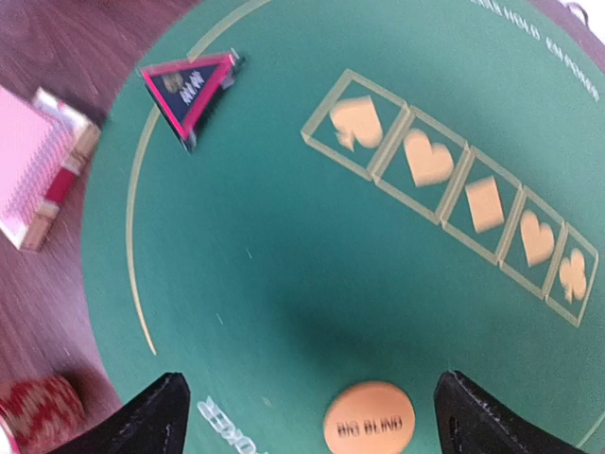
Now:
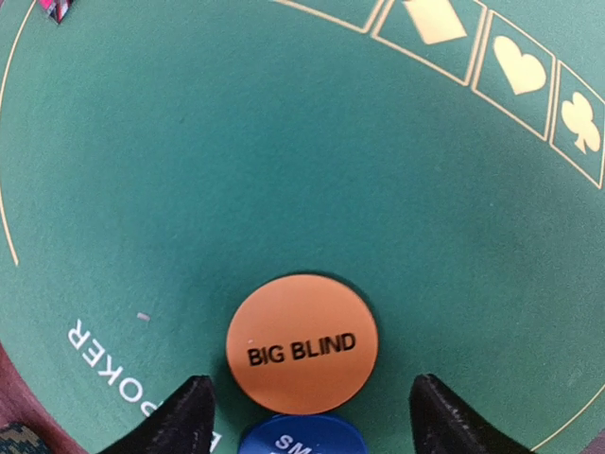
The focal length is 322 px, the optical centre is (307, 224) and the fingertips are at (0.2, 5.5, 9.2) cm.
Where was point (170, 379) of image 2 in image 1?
[280, 443]
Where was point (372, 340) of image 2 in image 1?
[413, 423]
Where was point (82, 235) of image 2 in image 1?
[223, 343]
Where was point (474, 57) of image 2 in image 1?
[505, 237]
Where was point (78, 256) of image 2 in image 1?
[218, 356]
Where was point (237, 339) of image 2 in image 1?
[331, 419]
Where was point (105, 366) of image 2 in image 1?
[229, 432]
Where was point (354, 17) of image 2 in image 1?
[433, 206]
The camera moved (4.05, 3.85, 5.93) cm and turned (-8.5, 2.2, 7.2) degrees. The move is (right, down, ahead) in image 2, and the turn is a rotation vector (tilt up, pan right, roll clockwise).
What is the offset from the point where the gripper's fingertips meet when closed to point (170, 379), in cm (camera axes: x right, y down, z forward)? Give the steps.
Same point in image 1: (280, 443)
Lens distortion: too large to triangulate
Depth by eye ≈ 9.7 cm
Right of the camera ≈ -4.8 cm
Down from the camera ≈ 5.4 cm
From the fingertips = (right, down, depth) - fingertips = (-4.8, 5.4, 9.7) - (0.2, 5.5, 9.2) = (-5.0, -0.1, 0.5) cm
If I closed now, would that point be between the fingertips? maybe
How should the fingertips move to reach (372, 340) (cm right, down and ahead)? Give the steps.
Same point in image 1: (413, 423)
Lens distortion: too large to triangulate
Depth by eye ≈ 10.0 cm
Right of the camera ≈ 2.2 cm
Down from the camera ≈ 3.8 cm
From the fingertips = (right, down, depth) - fingertips = (2.2, 3.8, 10.0) - (0.2, 5.5, 9.2) = (2.0, -1.7, 0.8) cm
If I closed now, would that point be between the fingertips? maybe
